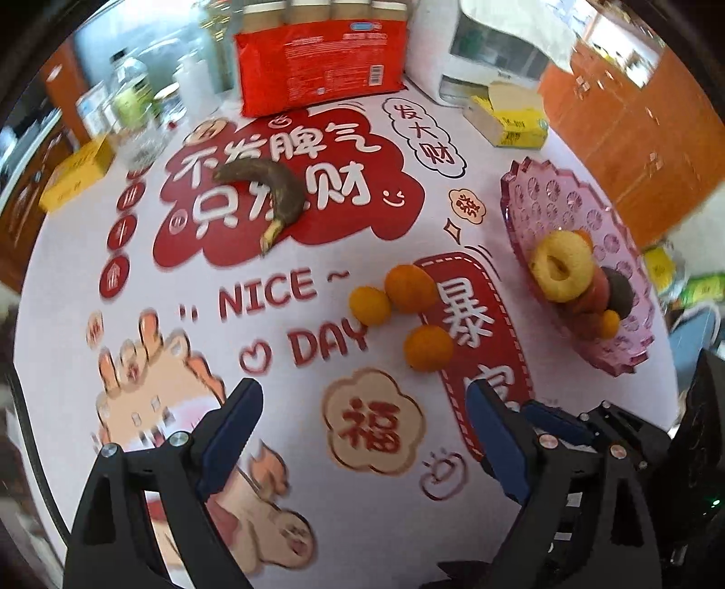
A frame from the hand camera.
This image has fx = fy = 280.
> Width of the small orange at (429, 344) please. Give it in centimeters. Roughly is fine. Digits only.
4
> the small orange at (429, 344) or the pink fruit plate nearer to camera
small orange
